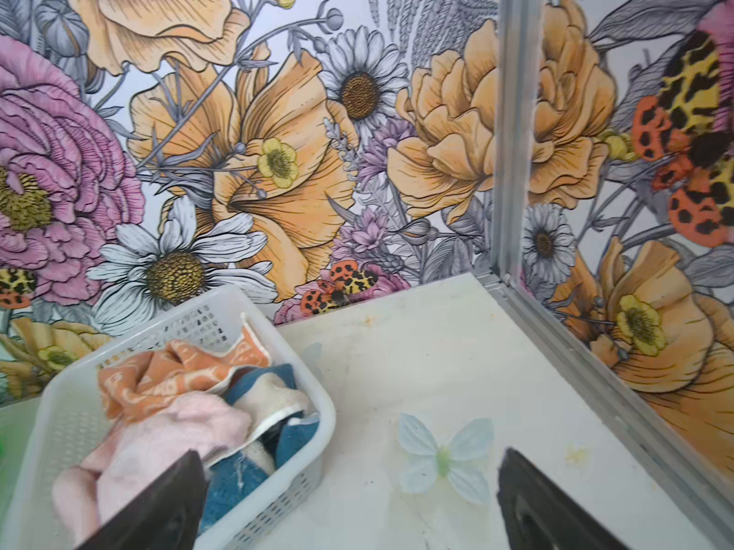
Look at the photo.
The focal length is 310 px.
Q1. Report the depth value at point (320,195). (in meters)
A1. ~0.488 m

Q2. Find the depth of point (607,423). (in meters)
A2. ~0.318 m

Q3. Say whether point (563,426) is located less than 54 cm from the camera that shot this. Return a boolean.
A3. true

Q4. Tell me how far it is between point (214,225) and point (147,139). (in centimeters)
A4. ~13.3 cm

